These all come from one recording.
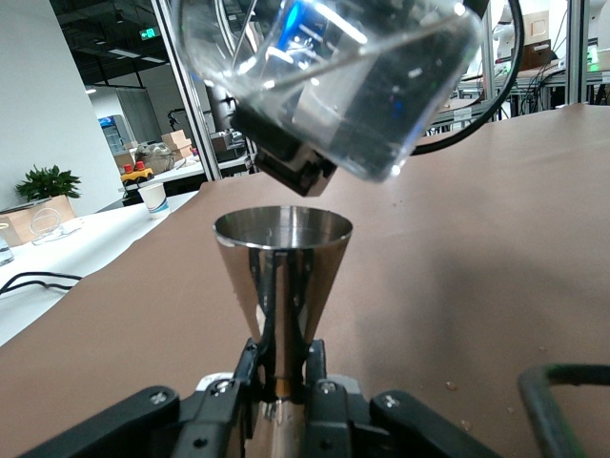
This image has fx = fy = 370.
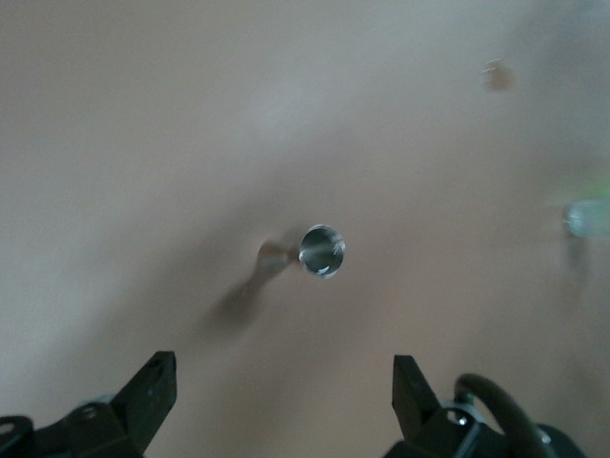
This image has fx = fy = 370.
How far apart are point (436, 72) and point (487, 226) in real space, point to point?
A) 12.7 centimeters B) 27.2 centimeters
B)
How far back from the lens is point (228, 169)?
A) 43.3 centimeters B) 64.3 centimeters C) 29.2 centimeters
A)
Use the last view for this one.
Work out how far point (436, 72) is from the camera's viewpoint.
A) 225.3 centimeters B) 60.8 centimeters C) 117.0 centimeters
B)
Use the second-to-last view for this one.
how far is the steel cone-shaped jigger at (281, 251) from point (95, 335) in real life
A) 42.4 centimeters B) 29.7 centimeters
A)
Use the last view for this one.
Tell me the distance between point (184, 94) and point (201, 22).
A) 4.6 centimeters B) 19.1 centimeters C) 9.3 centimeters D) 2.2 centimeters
C)
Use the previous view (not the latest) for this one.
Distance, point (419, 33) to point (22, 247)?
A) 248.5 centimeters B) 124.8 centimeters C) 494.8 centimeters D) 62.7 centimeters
B)
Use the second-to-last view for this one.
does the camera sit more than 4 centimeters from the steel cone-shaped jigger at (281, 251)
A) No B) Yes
B)
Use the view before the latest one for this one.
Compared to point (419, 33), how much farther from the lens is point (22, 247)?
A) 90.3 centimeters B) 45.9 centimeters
A)
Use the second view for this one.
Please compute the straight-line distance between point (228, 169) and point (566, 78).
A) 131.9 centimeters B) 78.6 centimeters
B)
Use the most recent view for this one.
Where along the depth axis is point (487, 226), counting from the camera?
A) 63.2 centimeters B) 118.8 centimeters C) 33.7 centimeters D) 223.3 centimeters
A)
